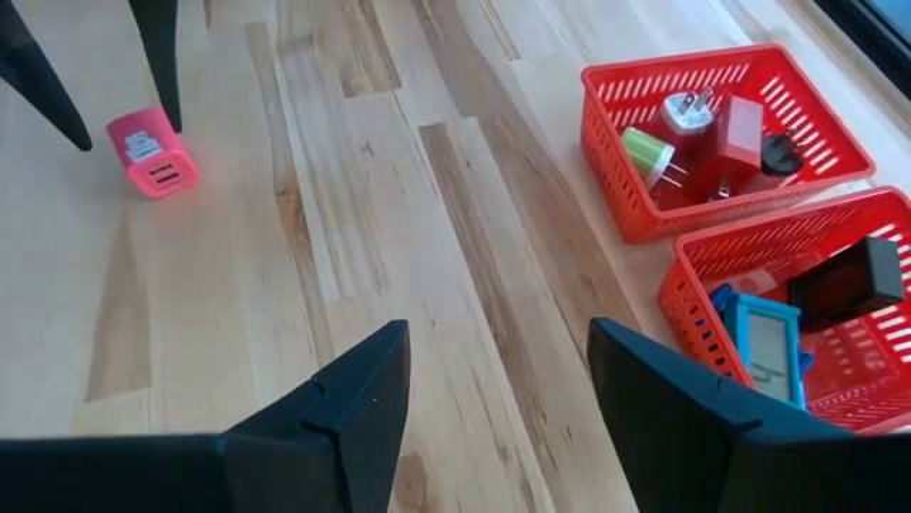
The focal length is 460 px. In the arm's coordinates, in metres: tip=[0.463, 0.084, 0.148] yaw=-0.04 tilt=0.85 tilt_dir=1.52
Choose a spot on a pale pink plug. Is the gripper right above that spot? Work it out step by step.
Pale pink plug: pixel (162, 171)
Going straight down, the gripper lands at: (481, 426)
Error right in the image: about -0.191 m
Error up in the image: about 0.138 m
Image right, in the arm's axes = (cos(yaw), sin(yaw)) = (cos(-0.04), sin(-0.04)) = (0.999, -0.040)
Image up, in the arm's axes = (-sin(yaw), cos(yaw)) = (0.040, 0.999)
Move = error right * image right + error up * image up = -0.191 * (0.999, -0.040) + 0.138 * (0.040, 0.999) = (-0.185, 0.146) m
New position = tip + move = (0.463, 0.084) + (-0.185, 0.146) = (0.278, 0.230) m
Distance to move = sqrt((-0.185)^2 + 0.146^2) = 0.236 m
Lined up (within 0.02 m)? 0.236 >= 0.02, so no
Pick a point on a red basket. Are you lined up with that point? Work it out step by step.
Red basket: pixel (755, 71)
Going straight down, the gripper lands at: (481, 426)
Error right in the image: about 0.198 m
Error up in the image: about 0.233 m
Image right, in the arm's axes = (cos(yaw), sin(yaw)) = (cos(-0.04), sin(-0.04)) = (0.999, -0.040)
Image up, in the arm's axes = (-sin(yaw), cos(yaw)) = (0.040, 0.999)
Move = error right * image right + error up * image up = 0.198 * (0.999, -0.040) + 0.233 * (0.040, 0.999) = (0.207, 0.225) m
New position = tip + move = (0.463, 0.084) + (0.207, 0.225) = (0.670, 0.309) m
Distance to move = sqrt(0.207^2 + 0.225^2) = 0.306 m
Lined up (within 0.02 m)? 0.306 >= 0.02, so no
